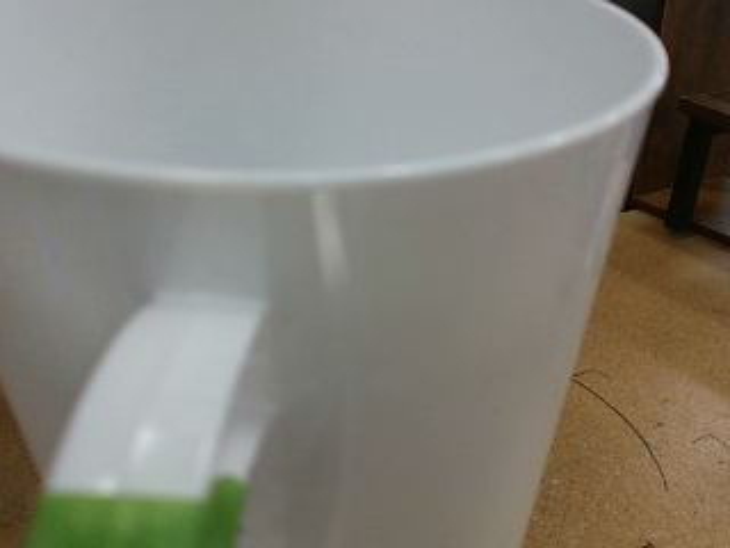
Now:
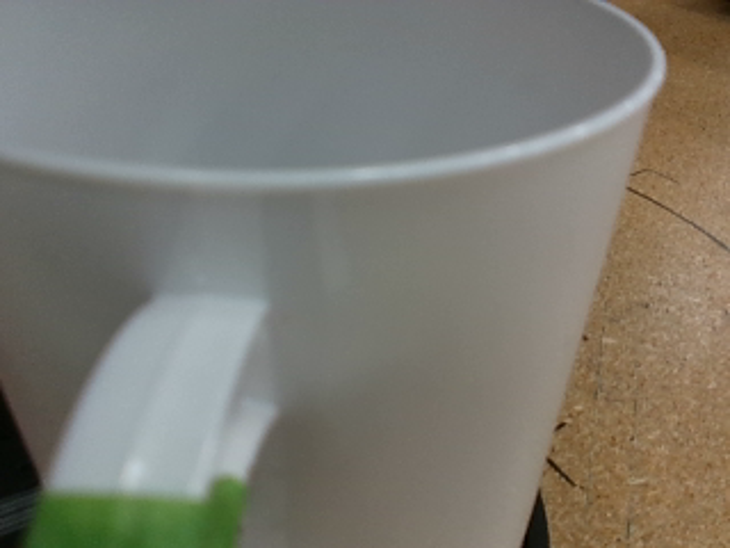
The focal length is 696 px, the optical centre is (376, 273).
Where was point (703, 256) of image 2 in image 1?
[616, 431]
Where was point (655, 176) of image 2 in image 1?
[597, 375]
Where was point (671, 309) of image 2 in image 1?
[592, 464]
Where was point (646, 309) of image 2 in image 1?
[578, 463]
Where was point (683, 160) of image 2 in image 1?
[616, 363]
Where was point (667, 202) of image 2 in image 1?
[601, 393]
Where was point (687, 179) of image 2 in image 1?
[617, 377]
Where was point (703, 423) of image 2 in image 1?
[598, 528]
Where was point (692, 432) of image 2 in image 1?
[591, 532]
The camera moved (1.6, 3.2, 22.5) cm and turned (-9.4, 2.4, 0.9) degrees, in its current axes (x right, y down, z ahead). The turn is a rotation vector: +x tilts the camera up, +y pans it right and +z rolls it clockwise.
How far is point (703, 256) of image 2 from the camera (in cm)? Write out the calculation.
In image 1: (616, 431)
Lens distortion: small
Corrected for the turn = (616, 431) rotated by (9.4, -2.4, -0.9) degrees = (580, 310)
Shift in x = 580 - 703 = -123 px
Pixels from centre = 580 - 376 = 204 px
Depth = (focal length × move right - pixels from centre × move ahead) / shift = (696 × 1.6 - 204 × 22.5) / (-123) = (1113.6 - 4590) / (-123) = -3476.4 / (-123) = 28.3 cm
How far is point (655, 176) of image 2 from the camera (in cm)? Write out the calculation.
In image 1: (597, 375)
Lens distortion: small
Corrected for the turn = (597, 375) rotated by (9.4, -2.4, -0.9) degrees = (564, 256)
Shift in x = 564 - 655 = -91 px
Pixels from centre = 564 - 376 = 188 px
Depth = (focal length × move right - pixels from centre × move ahead) / shift = (696 × 1.6 - 188 × 22.5) / (-91) = (1113.6 - 4230) / (-91) = -3116.4 / (-91) = 34.2 cm
